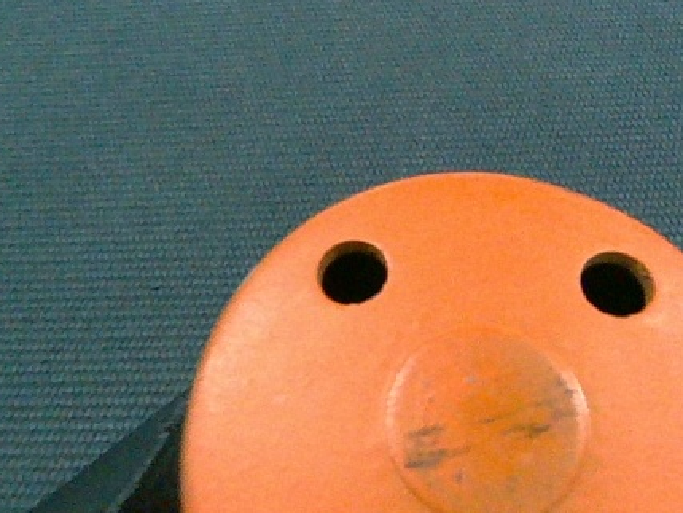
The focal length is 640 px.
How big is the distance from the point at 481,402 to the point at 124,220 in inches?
4.65

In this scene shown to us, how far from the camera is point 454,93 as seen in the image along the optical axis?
0.169 m

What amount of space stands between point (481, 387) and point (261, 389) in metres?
0.023

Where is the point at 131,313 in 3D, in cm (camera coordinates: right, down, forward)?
(-4.6, 1.2, 14.5)

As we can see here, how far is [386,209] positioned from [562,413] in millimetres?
29

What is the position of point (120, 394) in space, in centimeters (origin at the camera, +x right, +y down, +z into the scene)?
(-4.5, 2.8, 13.5)

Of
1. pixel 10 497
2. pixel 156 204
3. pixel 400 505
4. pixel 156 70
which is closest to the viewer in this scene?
pixel 400 505

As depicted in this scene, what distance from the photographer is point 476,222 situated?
0.230ft

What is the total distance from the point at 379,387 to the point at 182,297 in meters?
0.090

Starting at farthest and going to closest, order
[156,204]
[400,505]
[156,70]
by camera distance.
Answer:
[156,70]
[156,204]
[400,505]

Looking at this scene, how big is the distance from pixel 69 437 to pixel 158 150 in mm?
74

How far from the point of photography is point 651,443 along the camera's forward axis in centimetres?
6.1

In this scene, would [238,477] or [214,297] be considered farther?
[214,297]

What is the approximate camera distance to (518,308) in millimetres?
66

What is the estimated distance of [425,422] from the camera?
0.063m

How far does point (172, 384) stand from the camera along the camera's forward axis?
135 mm

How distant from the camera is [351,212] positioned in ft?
0.239

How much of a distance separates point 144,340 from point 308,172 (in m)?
0.055

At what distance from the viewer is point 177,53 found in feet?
0.620

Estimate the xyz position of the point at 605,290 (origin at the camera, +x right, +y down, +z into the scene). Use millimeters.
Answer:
(31, 4, 72)

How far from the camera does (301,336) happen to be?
0.068 meters

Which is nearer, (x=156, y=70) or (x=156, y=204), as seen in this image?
(x=156, y=204)

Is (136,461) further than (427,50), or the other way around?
(427,50)
